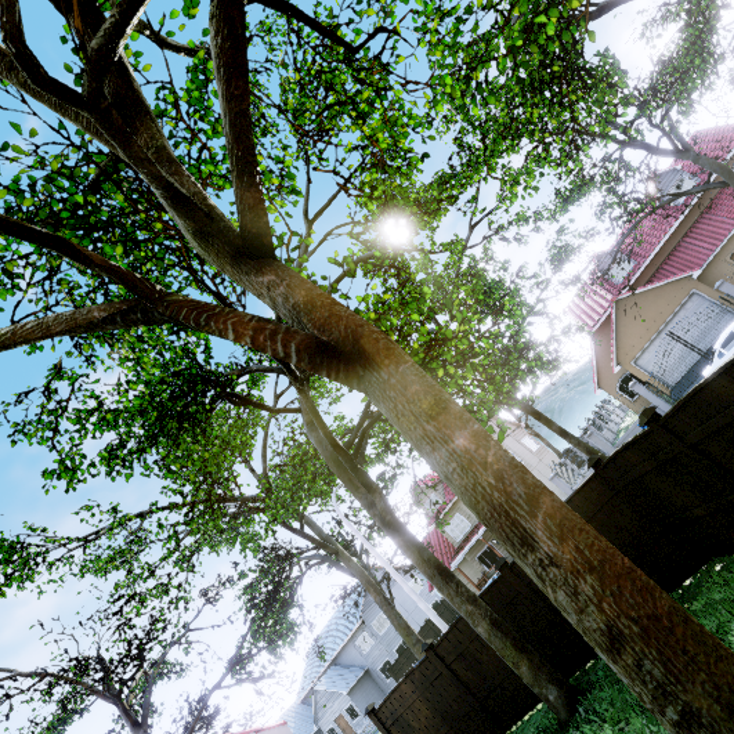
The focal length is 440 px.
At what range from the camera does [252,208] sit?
3689 millimetres

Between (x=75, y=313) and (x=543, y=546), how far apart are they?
3864mm

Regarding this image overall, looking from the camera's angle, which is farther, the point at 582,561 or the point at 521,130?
the point at 521,130

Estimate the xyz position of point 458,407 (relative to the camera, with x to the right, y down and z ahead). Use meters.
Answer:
(0.62, 0.27, 2.94)

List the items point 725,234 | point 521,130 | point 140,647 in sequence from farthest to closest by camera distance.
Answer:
point 725,234, point 140,647, point 521,130

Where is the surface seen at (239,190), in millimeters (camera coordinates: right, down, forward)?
(-1027, -1442, 3665)

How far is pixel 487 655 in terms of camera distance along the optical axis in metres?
10.4

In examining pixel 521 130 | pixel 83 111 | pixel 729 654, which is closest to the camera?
pixel 729 654

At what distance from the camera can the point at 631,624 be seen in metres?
2.13

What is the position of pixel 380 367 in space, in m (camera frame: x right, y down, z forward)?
(0.10, 0.00, 3.11)

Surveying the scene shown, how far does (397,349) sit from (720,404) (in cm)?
476

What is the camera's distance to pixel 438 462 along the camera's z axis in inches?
110

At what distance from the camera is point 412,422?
2925 mm

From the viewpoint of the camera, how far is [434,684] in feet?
37.3

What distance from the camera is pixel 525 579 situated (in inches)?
381

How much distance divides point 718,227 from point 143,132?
107 feet

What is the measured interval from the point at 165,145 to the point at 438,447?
4.05 m

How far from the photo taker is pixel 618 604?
2.18 meters

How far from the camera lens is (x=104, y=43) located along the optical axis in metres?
2.99

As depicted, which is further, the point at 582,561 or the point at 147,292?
the point at 147,292

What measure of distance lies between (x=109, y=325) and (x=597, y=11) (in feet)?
36.8

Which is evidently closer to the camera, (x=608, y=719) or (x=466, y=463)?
(x=466, y=463)

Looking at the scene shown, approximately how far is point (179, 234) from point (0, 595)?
26499mm
